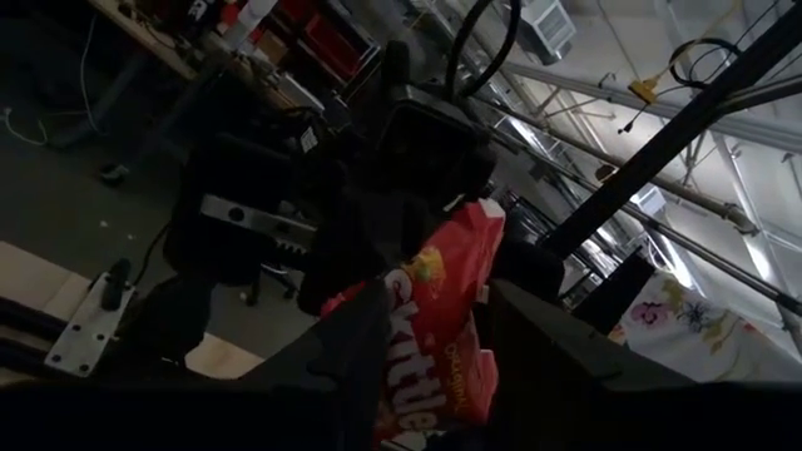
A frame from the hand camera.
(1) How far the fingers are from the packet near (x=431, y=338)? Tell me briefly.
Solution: From the end effector fingertips to the packet near (x=431, y=338) it is 0.5 inches.
